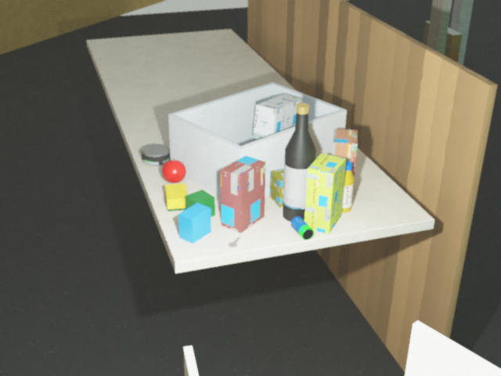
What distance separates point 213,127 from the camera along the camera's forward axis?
6.715 feet

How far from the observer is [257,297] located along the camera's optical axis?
2.590m

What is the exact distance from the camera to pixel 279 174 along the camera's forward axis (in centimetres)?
182.1

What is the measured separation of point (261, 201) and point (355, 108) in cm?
73.5

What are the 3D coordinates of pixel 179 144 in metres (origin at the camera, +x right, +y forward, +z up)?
(-0.196, 1.936, 0.120)

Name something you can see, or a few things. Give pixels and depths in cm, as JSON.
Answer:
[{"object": "bottle", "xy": [297, 165], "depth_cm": 168.2}]

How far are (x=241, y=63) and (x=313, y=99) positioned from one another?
879mm

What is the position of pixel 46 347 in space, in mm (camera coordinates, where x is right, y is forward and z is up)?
(-681, 2336, -532)

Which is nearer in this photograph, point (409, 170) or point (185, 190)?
point (185, 190)

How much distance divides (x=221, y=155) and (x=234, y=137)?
0.328 meters

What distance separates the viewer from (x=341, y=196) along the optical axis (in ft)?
5.729

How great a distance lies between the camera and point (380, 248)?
2.295 metres

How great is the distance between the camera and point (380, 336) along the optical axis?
7.852 ft

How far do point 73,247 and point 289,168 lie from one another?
1.460 meters

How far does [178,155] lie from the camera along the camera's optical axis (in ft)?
6.420

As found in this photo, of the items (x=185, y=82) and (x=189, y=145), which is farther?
(x=185, y=82)

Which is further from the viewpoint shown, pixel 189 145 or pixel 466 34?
pixel 466 34

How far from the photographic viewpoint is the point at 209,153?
6.046ft
